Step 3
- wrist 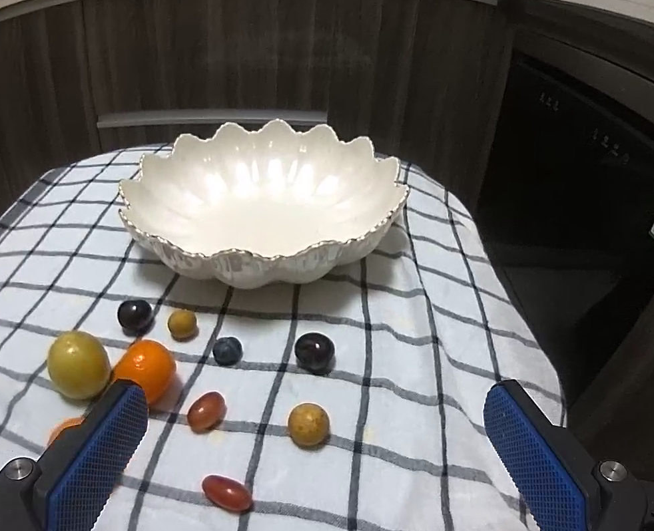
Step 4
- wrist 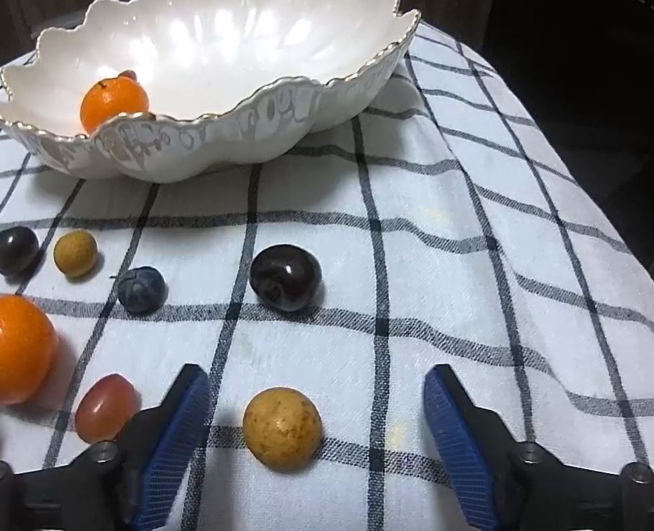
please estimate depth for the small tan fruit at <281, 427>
119mm from the camera.

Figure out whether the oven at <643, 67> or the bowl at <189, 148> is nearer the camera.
The bowl is in front.

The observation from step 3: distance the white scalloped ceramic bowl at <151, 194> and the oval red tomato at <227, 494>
~316mm

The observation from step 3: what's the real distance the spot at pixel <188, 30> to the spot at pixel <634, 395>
The distance is about 1050mm.

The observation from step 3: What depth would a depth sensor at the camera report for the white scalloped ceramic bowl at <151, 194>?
It's 403mm away.

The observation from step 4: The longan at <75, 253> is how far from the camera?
Roughly 166mm from the viewpoint.

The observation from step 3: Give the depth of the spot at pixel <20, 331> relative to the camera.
Roughly 286mm from the viewpoint.

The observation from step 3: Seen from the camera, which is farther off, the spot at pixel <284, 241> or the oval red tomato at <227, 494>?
The spot at pixel <284, 241> is deeper.

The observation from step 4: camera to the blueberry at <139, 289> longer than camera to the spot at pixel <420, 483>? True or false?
True.

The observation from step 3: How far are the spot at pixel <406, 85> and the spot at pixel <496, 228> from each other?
The distance is about 391mm.

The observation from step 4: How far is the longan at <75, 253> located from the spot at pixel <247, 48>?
It's about 235mm.

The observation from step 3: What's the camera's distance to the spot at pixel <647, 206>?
That's 406mm.

